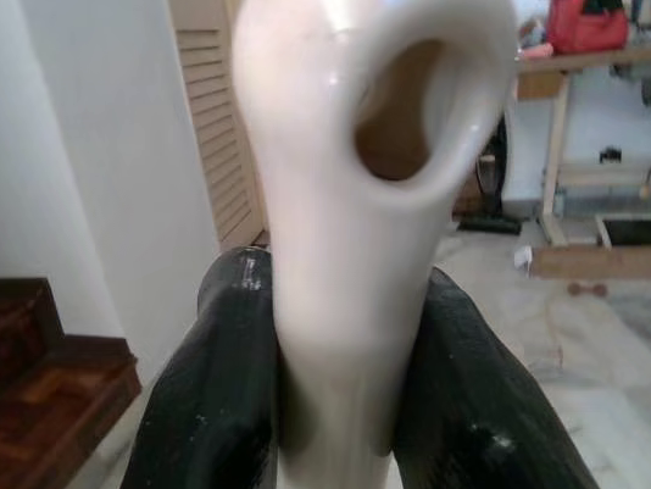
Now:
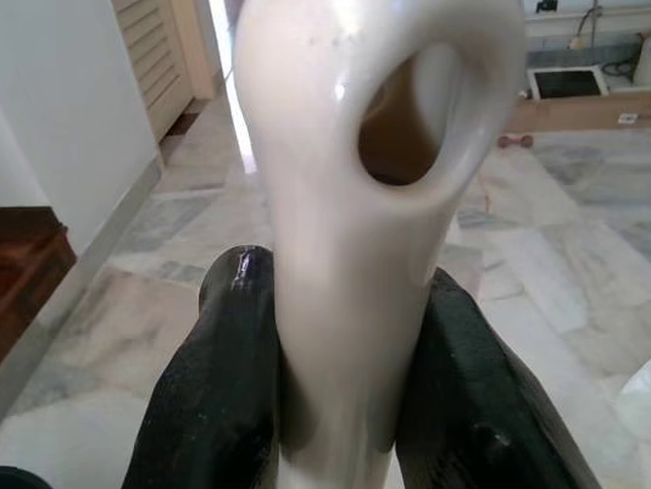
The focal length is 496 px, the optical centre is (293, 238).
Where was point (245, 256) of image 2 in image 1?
on the gripper
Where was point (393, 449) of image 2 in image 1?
on the gripper
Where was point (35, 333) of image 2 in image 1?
[94, 467]
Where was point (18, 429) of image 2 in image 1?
out of view
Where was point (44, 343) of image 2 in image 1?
[100, 477]
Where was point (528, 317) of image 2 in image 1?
out of view
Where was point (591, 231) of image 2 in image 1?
out of view
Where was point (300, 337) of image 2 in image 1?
moved
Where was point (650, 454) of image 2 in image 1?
out of view
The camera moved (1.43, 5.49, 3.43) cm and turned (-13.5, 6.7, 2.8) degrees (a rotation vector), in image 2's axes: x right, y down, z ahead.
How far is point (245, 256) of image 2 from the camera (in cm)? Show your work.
Same point in image 1: it moves with the camera, so can't triangulate
Depth by eye ≈ 7.7 cm
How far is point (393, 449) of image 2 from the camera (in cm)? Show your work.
Same point in image 1: it moves with the camera, so can't triangulate
Depth by eye ≈ 8.7 cm
